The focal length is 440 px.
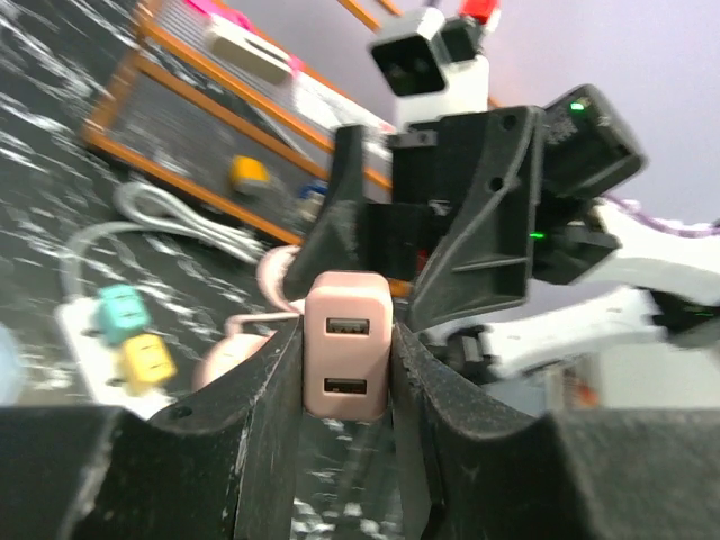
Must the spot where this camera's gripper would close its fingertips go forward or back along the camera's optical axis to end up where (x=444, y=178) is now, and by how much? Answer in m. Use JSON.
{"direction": "forward", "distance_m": 0.107}

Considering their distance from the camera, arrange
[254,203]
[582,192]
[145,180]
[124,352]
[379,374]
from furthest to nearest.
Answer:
[254,203]
[145,180]
[124,352]
[582,192]
[379,374]

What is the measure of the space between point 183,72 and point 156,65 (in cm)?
6.1

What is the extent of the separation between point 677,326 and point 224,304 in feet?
1.674

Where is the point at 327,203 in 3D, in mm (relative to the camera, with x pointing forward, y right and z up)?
(270, -15, 43)

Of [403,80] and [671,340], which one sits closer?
[403,80]

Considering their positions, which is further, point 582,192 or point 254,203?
point 254,203

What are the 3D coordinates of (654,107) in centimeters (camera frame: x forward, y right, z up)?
(61.3, 42.5, 23.3)

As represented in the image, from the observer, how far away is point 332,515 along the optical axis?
48.1cm

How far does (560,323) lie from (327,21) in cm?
56.9

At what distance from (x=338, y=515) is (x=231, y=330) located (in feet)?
0.784

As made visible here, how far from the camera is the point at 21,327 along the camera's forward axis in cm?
38.5

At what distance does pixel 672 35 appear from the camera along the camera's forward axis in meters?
0.557

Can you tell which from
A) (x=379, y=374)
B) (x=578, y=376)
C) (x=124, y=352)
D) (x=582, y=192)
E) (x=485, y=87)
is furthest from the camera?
(x=578, y=376)

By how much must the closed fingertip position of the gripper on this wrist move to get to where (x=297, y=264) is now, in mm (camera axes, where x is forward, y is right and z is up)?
(98, -29, 23)

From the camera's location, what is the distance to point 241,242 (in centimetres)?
54.4

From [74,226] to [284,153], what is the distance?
0.350 meters

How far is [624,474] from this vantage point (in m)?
0.031

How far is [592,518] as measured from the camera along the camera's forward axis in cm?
2.9

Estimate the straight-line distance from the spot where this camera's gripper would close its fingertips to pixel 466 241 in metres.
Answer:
0.089

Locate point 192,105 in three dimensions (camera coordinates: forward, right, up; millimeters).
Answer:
(647, -234, 248)

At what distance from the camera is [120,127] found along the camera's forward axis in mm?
551

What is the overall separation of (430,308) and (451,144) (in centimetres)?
10.5

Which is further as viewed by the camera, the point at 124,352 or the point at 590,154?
the point at 124,352

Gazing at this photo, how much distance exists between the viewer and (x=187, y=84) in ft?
2.109

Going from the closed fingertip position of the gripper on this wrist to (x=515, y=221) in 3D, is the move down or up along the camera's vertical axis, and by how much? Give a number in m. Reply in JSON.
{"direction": "up", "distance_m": 0.045}

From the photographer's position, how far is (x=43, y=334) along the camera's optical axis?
0.394 m
